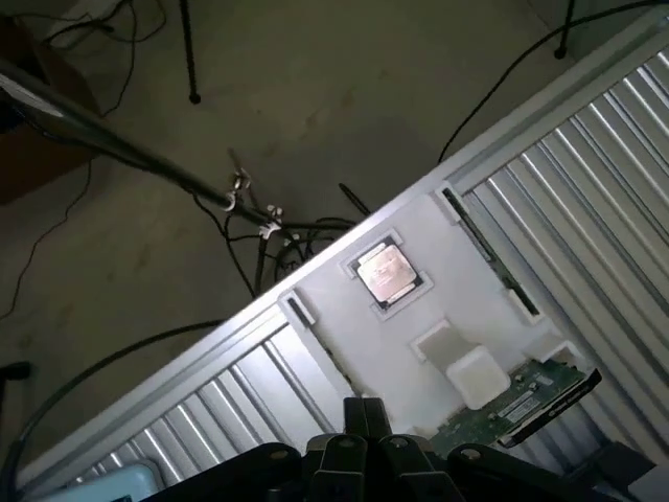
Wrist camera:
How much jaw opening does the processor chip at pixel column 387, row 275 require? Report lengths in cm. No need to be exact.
4 centimeters.
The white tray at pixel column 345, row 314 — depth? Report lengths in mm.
380 millimeters.
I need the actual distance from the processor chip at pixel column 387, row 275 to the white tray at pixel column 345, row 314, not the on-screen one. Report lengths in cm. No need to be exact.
5 centimeters.
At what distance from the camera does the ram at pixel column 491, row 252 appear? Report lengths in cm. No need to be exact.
36 centimeters.
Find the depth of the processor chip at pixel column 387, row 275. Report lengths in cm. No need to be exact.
37 centimeters.
